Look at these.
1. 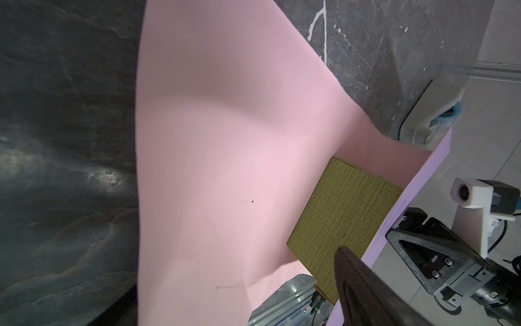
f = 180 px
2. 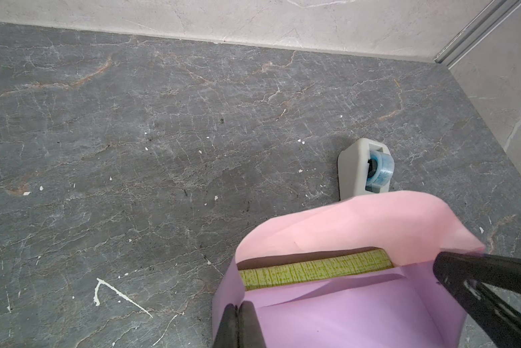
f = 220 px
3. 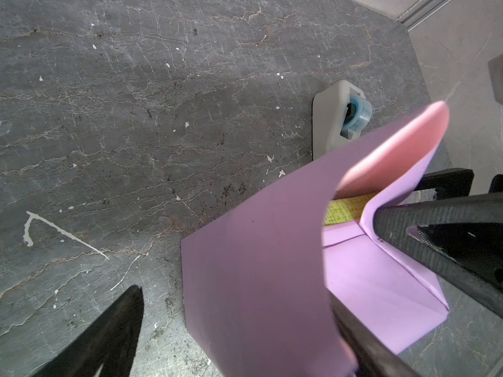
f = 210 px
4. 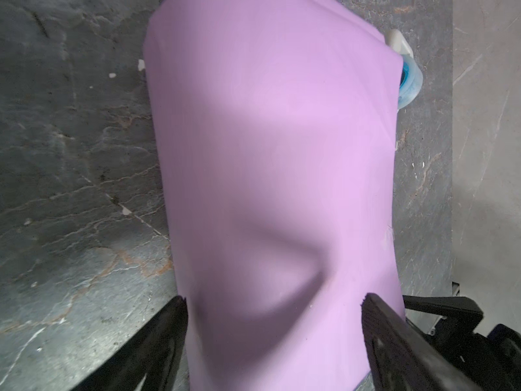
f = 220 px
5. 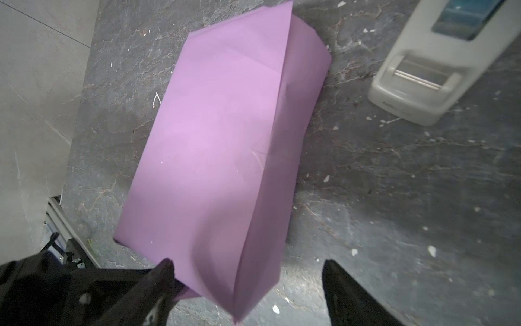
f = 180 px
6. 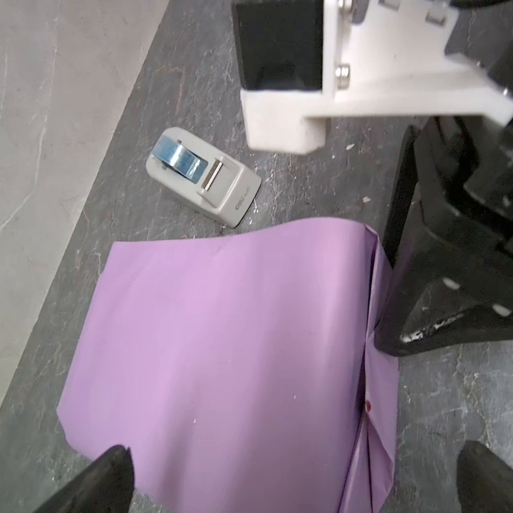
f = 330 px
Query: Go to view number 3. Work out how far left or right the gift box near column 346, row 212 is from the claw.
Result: Right 7.2 centimetres.
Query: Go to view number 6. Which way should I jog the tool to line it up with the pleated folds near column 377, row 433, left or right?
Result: Right.
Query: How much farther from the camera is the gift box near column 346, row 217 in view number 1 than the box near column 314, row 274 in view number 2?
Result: 4.9 centimetres.
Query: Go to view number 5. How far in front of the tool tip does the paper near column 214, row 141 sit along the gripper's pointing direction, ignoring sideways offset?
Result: 6.8 centimetres.
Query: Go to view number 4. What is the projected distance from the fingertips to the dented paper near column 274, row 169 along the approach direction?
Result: 1.9 centimetres.
